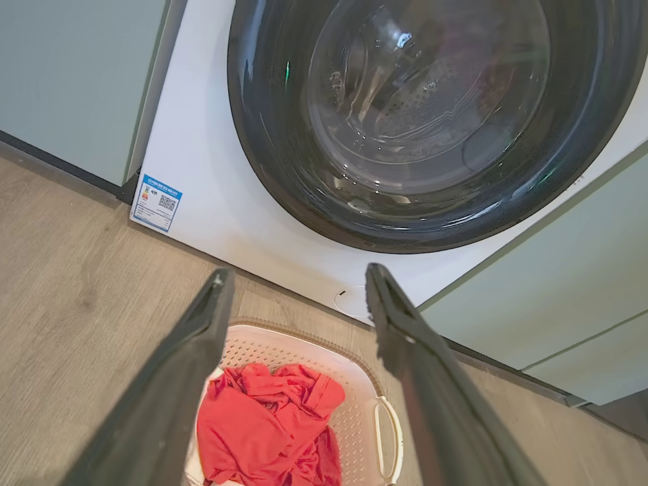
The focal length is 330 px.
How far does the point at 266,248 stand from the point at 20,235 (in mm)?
406

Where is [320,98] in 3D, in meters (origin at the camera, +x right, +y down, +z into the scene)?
(-0.005, -0.199, 0.448)

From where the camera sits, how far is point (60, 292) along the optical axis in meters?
0.49

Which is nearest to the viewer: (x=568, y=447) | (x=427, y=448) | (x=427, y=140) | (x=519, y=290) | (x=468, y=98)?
(x=427, y=448)

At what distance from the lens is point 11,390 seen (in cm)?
38.9

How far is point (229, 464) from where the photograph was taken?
0.42 meters

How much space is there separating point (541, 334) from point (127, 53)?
38.93 inches

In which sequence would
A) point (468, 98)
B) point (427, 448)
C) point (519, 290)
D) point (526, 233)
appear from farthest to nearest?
point (519, 290) → point (526, 233) → point (468, 98) → point (427, 448)

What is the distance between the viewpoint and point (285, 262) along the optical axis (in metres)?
0.65

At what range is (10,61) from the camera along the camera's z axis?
16.48 inches

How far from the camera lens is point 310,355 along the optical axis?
20.69 inches

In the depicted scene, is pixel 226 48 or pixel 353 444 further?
pixel 353 444

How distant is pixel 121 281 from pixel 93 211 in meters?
0.16

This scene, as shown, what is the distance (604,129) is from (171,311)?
0.68m

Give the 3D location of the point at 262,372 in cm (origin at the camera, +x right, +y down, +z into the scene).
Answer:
(-9.7, 20.3, 52.1)

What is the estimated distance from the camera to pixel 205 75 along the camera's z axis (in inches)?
16.28

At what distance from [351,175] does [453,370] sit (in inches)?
17.68

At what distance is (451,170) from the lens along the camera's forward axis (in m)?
0.50

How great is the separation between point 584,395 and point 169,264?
1.26 m

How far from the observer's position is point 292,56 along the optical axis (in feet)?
1.30

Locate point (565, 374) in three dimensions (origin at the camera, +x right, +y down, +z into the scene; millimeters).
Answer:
(684, 373, 955)

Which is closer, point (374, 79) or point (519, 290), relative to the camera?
point (374, 79)
